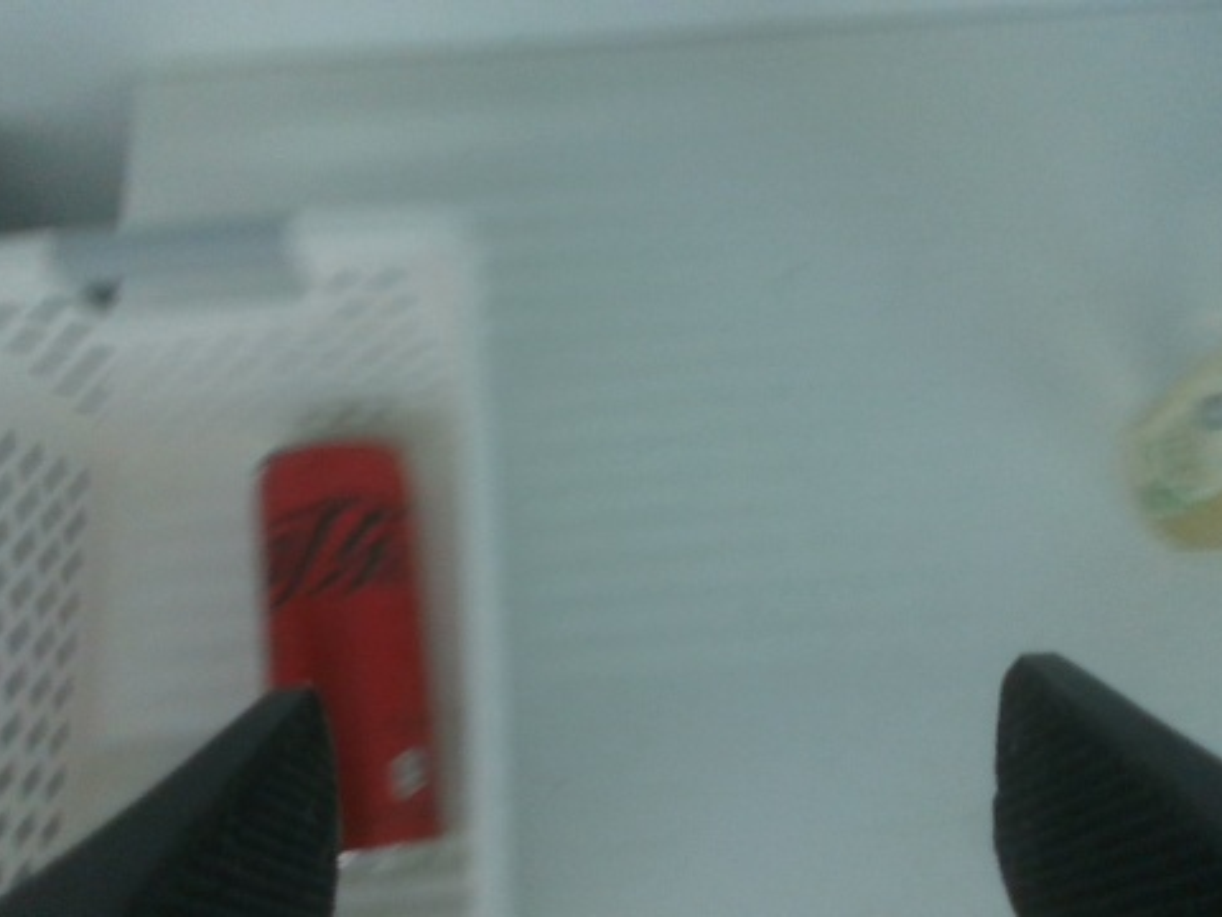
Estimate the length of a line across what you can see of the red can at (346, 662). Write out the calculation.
Actual size ≈ 14.0 cm
Edges: (326, 445), (364, 846)
Size in the image = √((364 − 326)² + (846 − 445)²) = 403 px
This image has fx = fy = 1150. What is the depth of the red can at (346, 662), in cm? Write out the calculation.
Distance = focal length × actual size / size in the image = 1150 × 14.0 / 403 = 40.0 cm
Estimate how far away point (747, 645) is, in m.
0.447
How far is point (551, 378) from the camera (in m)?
0.492
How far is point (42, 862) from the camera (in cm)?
39.0
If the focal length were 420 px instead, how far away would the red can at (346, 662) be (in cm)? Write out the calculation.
Distance = focal length × actual size / size in the image = 420 × 14.0 / 403 = 14.6 cm
